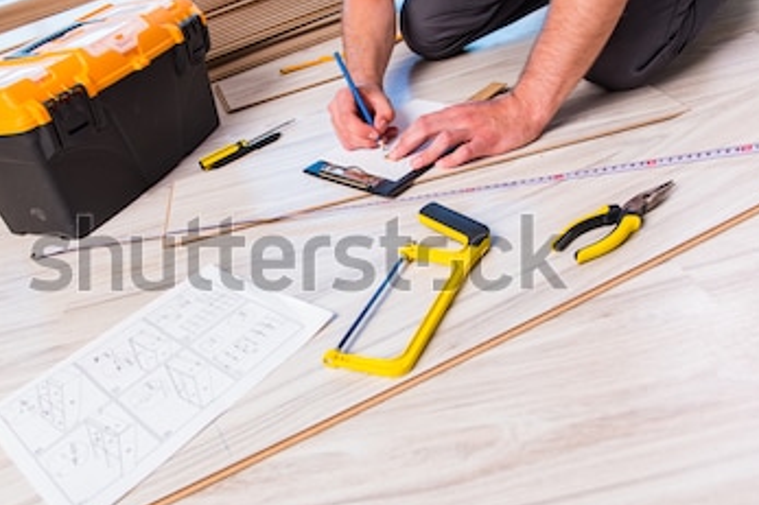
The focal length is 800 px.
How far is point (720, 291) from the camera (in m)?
0.687
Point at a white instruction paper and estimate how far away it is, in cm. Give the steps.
Pixel: (145, 390)
Edges: (22, 468), (294, 298)
Span in the image = sqrt((294 - 22)**2 + (468 - 298)**2) = 321 px
Actual span ~ 29.3 cm
Distance = focal length * actual span / span in the image = 800 * 29.3 / 321 = 73.0 cm
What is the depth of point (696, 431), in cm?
60.1
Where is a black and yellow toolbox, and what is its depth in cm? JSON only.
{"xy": [84, 114], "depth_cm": 95.1}
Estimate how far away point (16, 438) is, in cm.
71.9
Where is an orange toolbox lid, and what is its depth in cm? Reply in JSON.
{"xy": [62, 68], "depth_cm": 94.3}
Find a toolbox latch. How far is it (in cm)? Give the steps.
Pixel: (71, 112)
Edges: (62, 145), (79, 86)
Span in the image = sqrt((79 - 62)**2 + (145 - 86)**2) = 61 px
Actual span ~ 7.2 cm
Distance = focal length * actual span / span in the image = 800 * 7.2 / 61 = 94.4 cm
